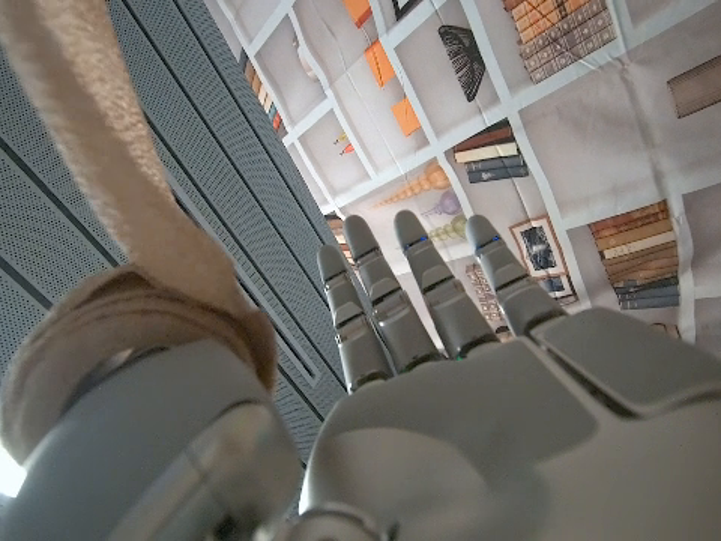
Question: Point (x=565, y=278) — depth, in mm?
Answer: Roughly 623 millimeters

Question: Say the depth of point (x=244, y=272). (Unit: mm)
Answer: Roughly 1455 millimeters

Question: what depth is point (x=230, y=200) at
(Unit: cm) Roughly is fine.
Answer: Roughly 145 centimeters

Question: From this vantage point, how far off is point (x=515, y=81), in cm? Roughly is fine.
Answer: Roughly 51 centimeters

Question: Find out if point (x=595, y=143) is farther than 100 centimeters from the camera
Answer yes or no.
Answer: No

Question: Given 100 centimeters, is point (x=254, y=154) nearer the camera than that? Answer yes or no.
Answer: No

